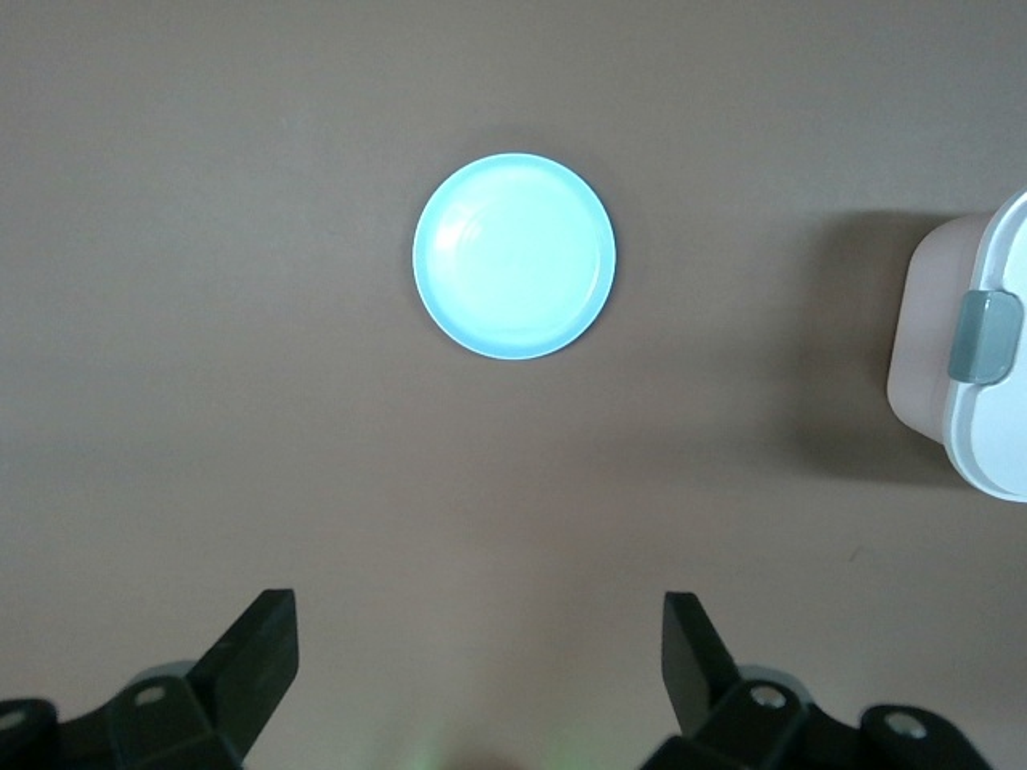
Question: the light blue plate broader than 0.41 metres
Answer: no

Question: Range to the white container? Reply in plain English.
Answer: Around 0.443 metres.

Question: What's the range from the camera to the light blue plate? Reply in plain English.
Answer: I'd say 0.578 metres.

